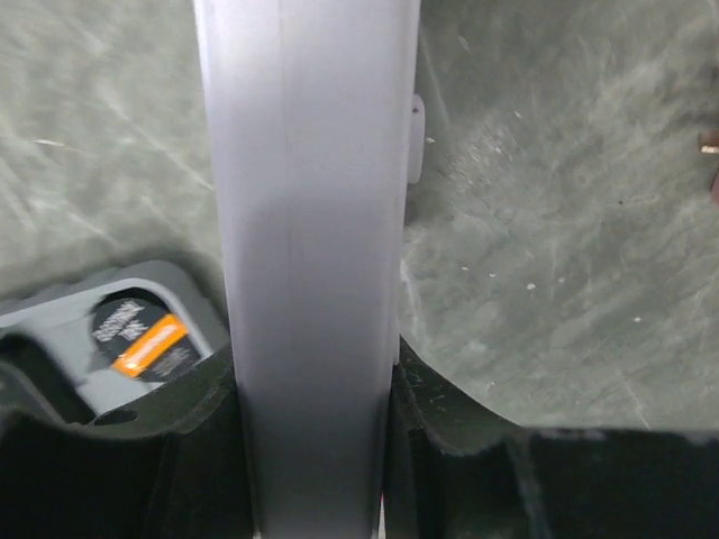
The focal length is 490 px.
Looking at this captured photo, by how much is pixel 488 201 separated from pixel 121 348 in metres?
0.150

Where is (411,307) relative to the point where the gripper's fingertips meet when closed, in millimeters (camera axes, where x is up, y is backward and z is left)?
(4, -43, -31)

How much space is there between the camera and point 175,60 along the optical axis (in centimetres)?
14.9

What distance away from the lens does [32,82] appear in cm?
15.6

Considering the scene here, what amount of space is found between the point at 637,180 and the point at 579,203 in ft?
0.061

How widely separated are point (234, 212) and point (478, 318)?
13.9cm

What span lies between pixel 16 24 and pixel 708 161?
0.725ft

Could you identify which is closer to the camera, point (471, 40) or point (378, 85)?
point (378, 85)

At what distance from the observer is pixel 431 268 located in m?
0.182

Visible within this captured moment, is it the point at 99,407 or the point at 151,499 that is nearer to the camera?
the point at 151,499

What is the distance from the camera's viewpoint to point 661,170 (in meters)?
0.157

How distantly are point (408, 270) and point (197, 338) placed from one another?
0.083 metres

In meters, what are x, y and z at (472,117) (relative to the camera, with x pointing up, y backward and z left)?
(0.048, -0.152, -0.035)

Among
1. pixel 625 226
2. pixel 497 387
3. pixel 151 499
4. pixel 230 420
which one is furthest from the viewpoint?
pixel 497 387

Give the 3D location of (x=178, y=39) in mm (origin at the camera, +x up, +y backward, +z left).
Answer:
(70, -146, 55)

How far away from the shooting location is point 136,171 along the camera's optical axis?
169 mm

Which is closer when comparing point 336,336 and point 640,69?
point 336,336

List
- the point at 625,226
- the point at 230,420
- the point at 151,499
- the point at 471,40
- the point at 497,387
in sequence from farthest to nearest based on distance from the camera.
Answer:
the point at 497,387, the point at 625,226, the point at 471,40, the point at 230,420, the point at 151,499

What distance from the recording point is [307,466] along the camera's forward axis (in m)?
0.097

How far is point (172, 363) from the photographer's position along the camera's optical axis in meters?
0.192

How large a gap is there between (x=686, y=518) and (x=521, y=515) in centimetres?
1.0

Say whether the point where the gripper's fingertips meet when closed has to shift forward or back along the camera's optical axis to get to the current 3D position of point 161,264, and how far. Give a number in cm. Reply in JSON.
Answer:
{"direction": "forward", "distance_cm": 2.8}

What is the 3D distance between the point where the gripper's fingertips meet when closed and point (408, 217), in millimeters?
51

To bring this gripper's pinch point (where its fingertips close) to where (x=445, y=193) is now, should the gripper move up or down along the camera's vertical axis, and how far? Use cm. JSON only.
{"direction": "up", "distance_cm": 4.4}

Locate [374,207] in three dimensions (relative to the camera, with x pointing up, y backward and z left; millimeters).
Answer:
(9, -74, -2)

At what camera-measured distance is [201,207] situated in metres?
0.175

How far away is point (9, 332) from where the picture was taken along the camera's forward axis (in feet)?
0.680
